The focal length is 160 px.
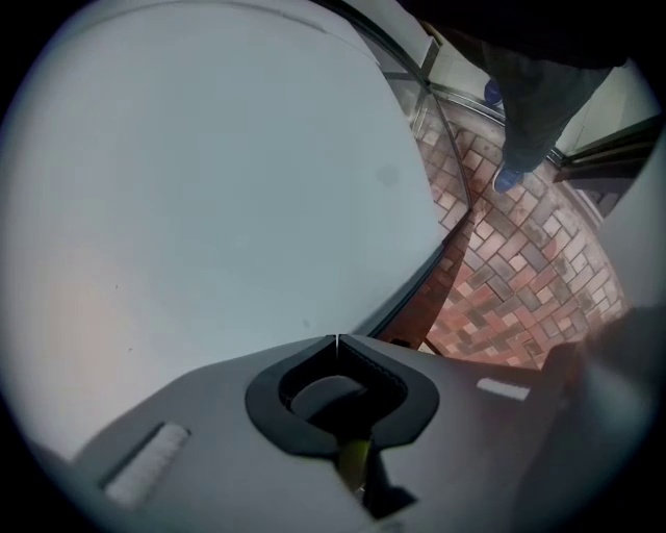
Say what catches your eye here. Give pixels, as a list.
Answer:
- pale glass (209,187)

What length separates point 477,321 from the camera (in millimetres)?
917

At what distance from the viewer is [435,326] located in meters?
1.19
